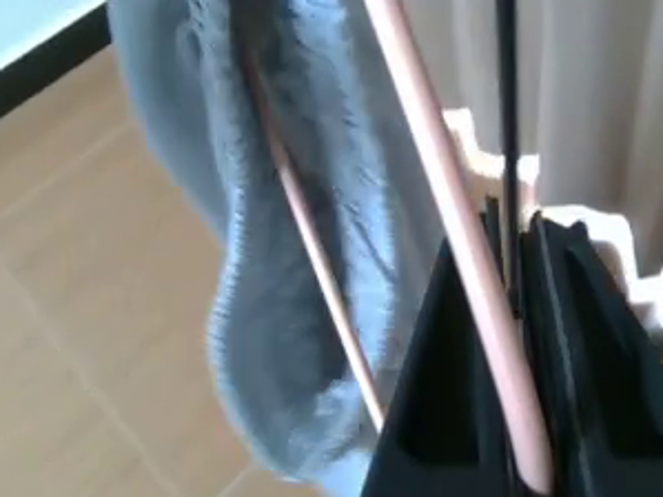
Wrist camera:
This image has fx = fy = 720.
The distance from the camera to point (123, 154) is 5.4 feet.
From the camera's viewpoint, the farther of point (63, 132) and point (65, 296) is point (63, 132).
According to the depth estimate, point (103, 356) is 4.5 feet from the camera.
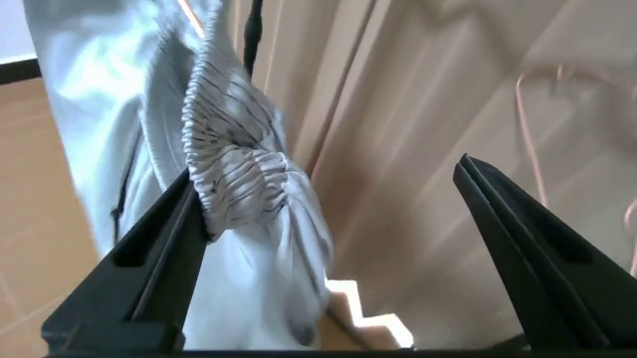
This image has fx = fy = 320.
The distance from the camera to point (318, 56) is 2.3 feet.
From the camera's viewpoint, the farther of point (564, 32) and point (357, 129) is point (357, 129).
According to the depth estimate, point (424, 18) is 1.9 feet from the camera.
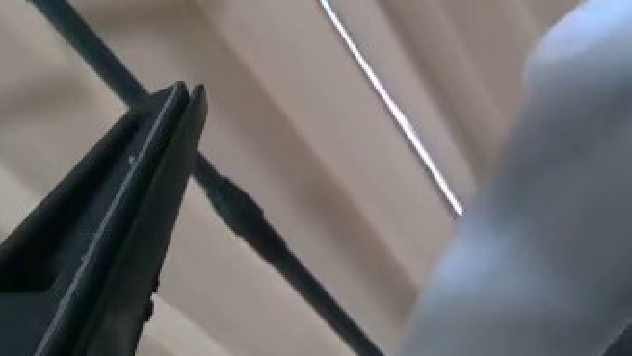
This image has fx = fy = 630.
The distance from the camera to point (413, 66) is 2.3 feet.
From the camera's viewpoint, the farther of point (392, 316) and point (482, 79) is point (392, 316).
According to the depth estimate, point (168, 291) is 2.9 feet from the camera.
